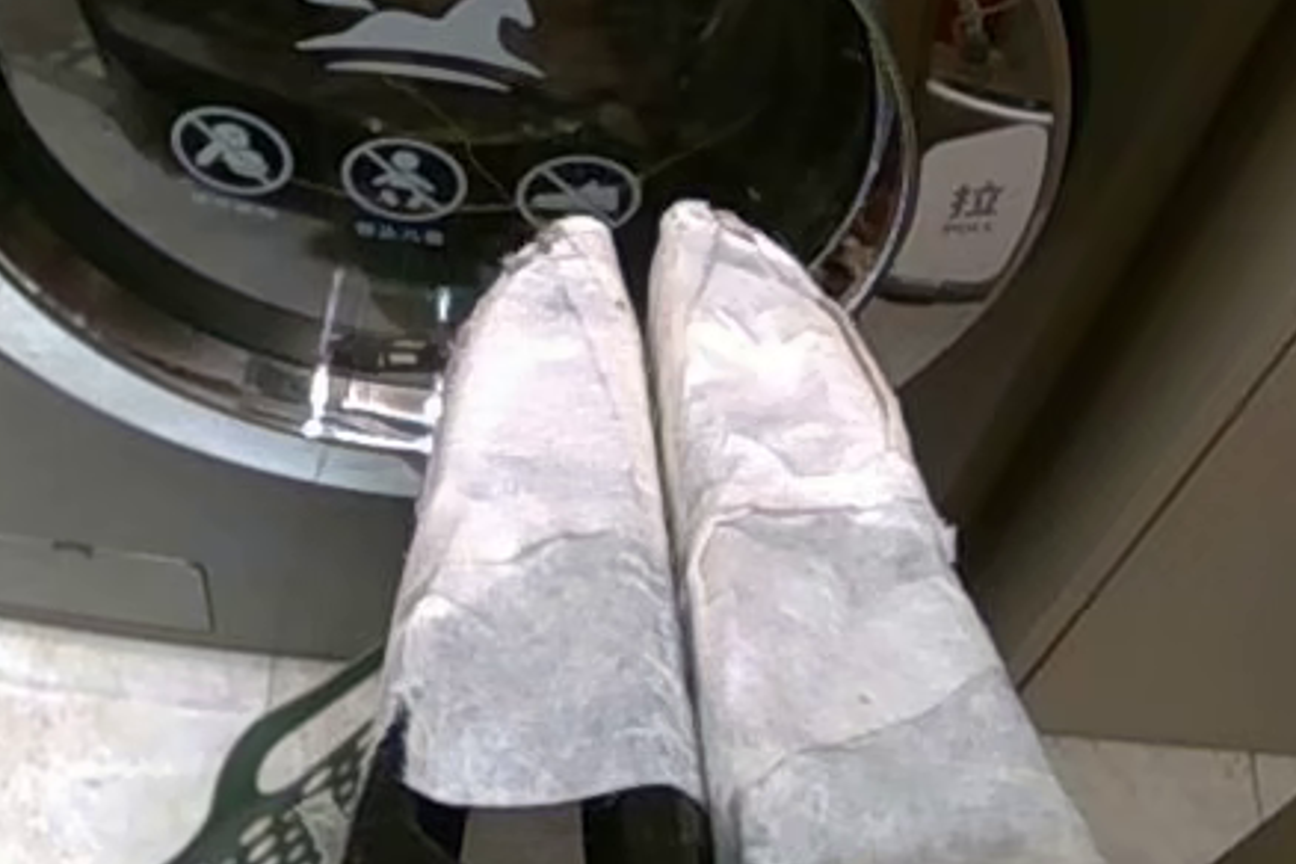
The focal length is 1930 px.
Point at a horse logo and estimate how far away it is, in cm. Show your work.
Position in the image: (439, 48)
Edge pixels: (309, 38), (504, 38)
Apparent size = 504 - 309 = 195 px
Physical size ≈ 7.6 cm
Distance = focal length × physical size / apparent size = 1930 × 7.6 / 195 = 75.2 cm
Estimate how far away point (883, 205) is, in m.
0.79
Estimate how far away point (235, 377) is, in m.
0.93
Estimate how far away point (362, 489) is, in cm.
104.8
